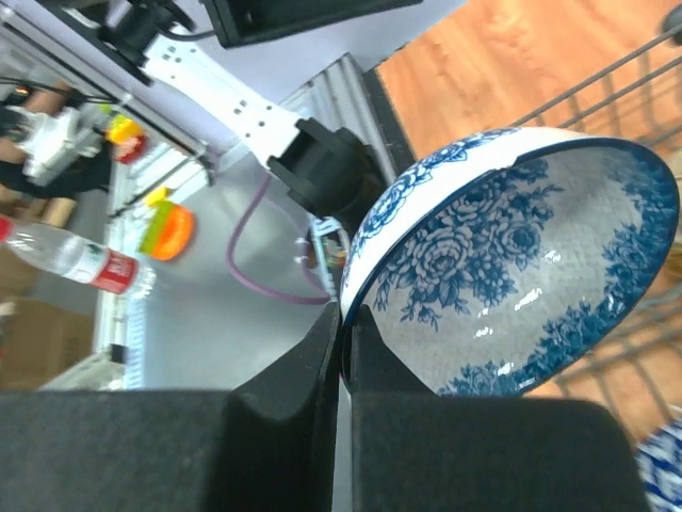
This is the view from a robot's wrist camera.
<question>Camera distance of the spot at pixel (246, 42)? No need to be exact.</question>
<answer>0.20 m from the camera.</answer>
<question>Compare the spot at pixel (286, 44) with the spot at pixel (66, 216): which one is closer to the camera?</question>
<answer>The spot at pixel (286, 44), I think.</answer>
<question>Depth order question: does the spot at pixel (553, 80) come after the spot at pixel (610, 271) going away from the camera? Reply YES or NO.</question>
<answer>YES.</answer>
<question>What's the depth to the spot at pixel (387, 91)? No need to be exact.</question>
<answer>Close to 0.63 m.</answer>
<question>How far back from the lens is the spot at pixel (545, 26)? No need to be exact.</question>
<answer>The depth is 0.52 m.</answer>
